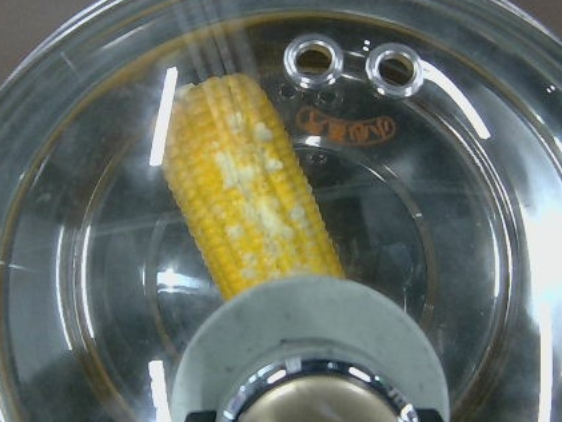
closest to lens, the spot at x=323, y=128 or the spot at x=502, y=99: the spot at x=502, y=99
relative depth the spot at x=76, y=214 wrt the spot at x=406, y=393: 8 cm
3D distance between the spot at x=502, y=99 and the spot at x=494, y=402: 12 cm
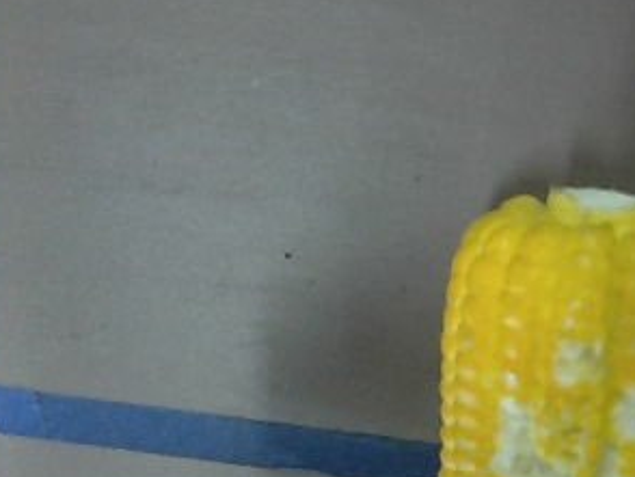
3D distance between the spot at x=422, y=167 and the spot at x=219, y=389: 6 cm
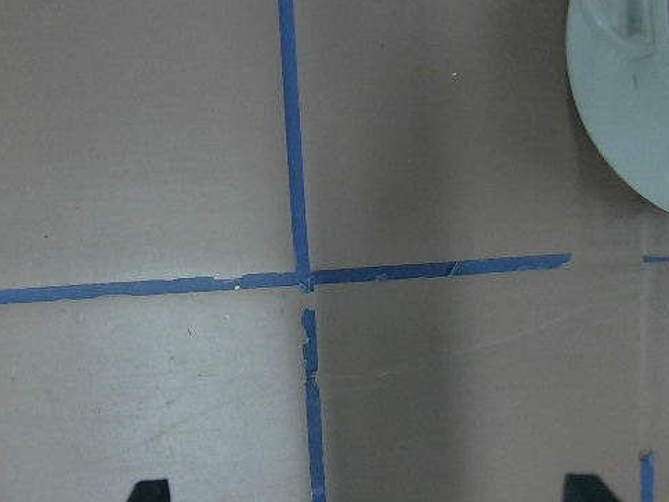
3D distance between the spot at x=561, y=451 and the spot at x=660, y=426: 7 cm
